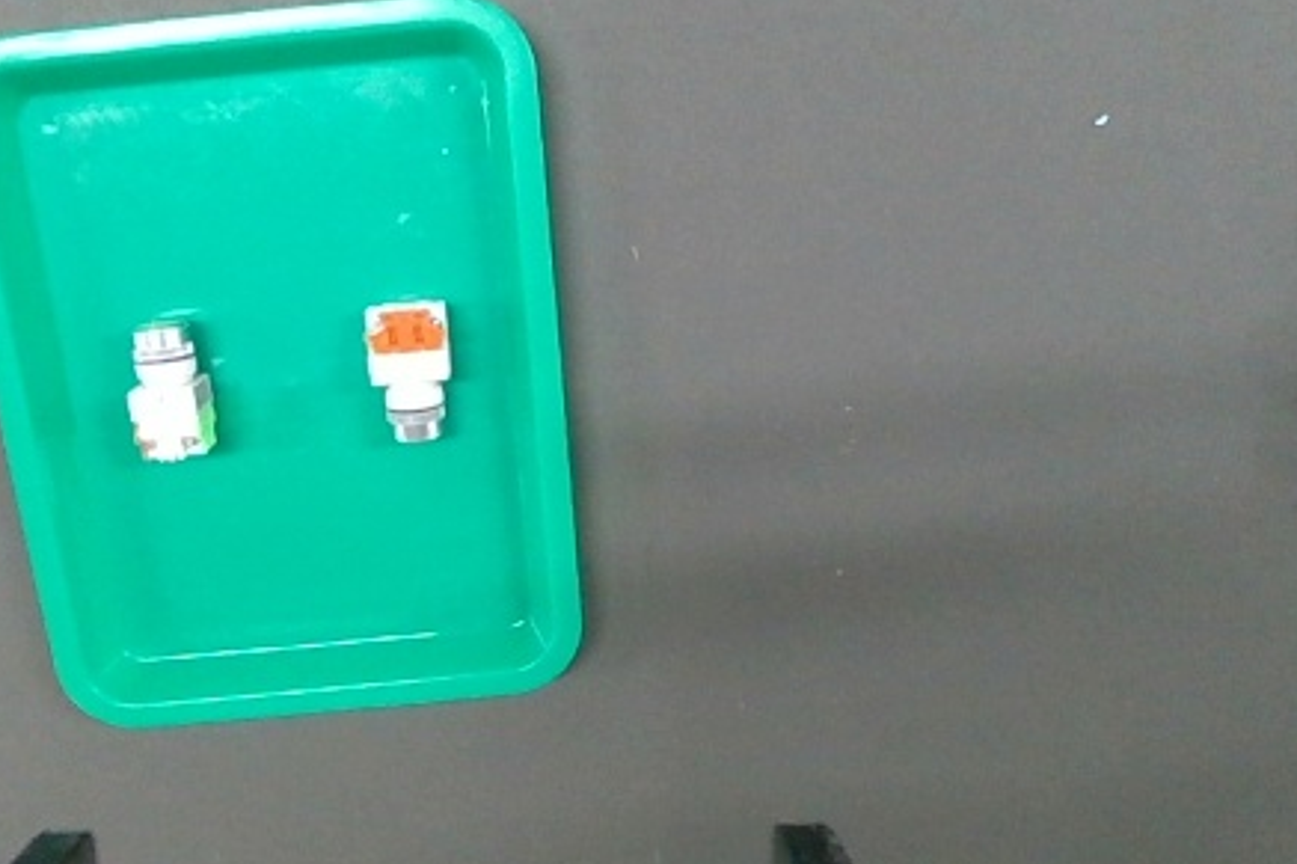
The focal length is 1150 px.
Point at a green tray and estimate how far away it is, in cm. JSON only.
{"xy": [256, 176], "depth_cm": 53.6}
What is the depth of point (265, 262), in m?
0.547
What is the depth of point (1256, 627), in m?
0.612
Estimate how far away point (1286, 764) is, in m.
0.635
